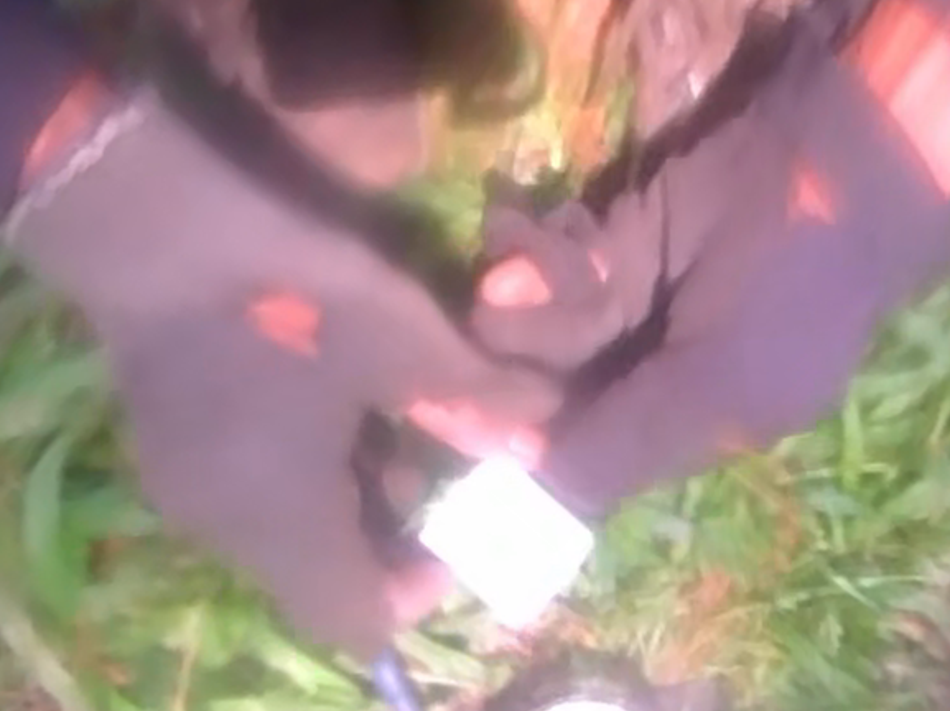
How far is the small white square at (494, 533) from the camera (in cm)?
41.1
